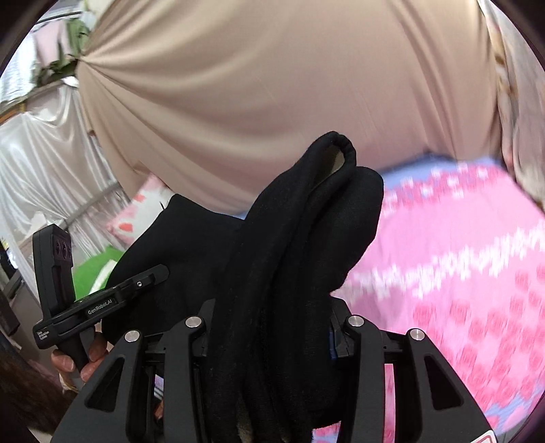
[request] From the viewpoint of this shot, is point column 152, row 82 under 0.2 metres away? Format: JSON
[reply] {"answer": false}
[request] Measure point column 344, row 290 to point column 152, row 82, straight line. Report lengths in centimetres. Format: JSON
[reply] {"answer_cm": 76.6}
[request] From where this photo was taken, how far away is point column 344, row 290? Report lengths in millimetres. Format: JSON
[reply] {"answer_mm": 342}
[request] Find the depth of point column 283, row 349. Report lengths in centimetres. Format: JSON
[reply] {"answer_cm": 6.9}
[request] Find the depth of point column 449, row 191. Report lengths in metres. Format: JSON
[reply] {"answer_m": 0.380}
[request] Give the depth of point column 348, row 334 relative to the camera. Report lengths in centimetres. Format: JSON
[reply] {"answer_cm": 7.4}
